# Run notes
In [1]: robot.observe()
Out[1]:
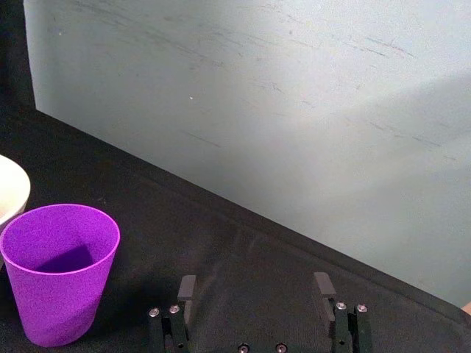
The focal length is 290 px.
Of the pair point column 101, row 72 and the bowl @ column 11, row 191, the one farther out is point column 101, row 72.
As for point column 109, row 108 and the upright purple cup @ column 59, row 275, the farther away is point column 109, row 108.
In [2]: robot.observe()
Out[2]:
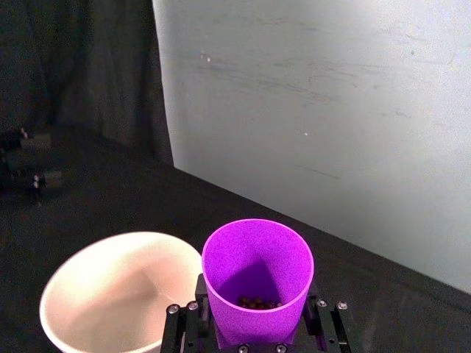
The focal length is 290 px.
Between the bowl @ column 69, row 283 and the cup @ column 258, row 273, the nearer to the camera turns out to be the cup.
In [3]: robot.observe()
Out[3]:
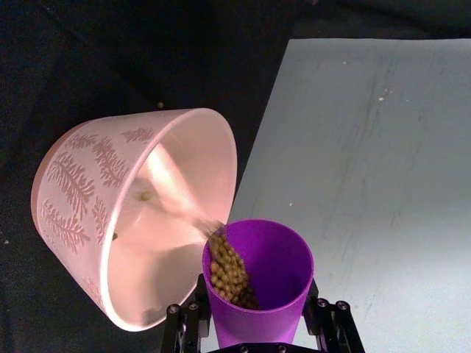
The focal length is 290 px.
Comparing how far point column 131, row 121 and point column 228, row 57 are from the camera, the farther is point column 228, row 57.
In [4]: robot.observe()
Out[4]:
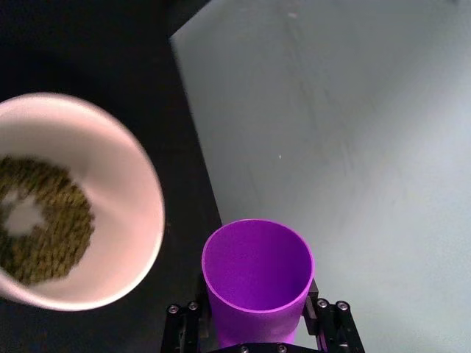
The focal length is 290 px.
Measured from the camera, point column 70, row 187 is 235 millimeters away.
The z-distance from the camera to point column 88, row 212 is 244 millimeters.
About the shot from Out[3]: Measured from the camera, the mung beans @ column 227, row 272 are 156 millimeters away.
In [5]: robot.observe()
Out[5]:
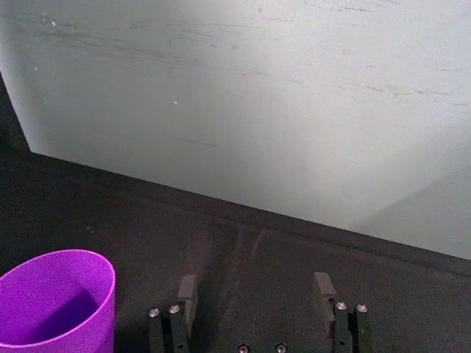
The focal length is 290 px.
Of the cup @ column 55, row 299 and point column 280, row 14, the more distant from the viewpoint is point column 280, row 14.
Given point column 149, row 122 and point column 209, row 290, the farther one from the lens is point column 149, row 122.
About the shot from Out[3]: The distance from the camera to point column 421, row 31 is 638 millimeters.
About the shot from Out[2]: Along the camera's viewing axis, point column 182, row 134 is 980 millimeters out.
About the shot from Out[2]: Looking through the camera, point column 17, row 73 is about 717 millimeters away.
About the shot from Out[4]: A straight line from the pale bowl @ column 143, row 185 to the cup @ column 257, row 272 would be 127 millimeters long.
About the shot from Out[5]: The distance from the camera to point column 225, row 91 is 638 millimeters.
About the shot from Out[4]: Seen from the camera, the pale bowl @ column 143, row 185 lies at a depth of 241 millimeters.
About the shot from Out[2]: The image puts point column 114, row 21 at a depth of 779 millimeters.
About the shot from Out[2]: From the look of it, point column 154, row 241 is 304 millimeters from the camera.
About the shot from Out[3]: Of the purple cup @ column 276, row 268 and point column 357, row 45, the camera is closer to the purple cup @ column 276, row 268.
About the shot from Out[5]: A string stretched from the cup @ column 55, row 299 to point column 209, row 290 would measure 125 millimeters.
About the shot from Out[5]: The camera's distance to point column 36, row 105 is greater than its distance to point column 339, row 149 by 185 millimeters.
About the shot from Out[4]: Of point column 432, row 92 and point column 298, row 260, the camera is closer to point column 298, row 260.
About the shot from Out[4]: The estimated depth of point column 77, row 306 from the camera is 154 millimeters.
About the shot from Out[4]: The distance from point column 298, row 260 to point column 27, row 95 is 262 millimeters.
